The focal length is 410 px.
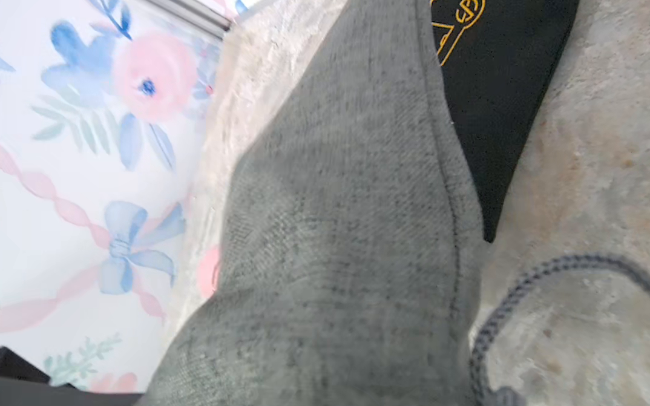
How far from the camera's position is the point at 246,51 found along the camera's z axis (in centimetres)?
66.5

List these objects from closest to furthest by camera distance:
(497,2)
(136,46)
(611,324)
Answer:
(611,324)
(497,2)
(136,46)

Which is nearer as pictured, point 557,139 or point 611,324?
point 611,324

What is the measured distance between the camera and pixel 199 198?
0.703 metres

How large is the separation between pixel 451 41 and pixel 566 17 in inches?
3.40

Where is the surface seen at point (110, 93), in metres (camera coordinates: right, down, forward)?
(-0.348, -0.166, 0.721)

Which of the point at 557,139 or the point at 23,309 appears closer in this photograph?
the point at 557,139

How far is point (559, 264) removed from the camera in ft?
0.691

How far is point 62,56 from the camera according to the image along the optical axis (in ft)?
2.236

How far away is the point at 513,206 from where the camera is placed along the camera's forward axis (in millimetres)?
245

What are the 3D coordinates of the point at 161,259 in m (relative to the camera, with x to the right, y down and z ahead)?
(-0.293, 0.098, 0.772)

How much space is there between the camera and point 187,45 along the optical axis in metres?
0.792

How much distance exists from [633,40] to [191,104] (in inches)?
28.41

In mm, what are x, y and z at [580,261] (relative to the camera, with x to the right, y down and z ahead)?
(138, 29, 205)

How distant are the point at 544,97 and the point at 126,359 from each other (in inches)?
29.94

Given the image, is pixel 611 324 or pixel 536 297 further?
pixel 536 297

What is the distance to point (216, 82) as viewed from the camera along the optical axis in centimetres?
74.7

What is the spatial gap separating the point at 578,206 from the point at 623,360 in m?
0.078

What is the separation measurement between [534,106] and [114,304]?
0.721 m

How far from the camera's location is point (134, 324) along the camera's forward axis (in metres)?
0.747

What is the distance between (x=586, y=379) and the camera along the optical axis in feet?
0.632

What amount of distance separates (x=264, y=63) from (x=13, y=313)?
1.676ft

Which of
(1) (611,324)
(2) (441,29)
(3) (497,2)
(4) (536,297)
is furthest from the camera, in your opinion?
(2) (441,29)
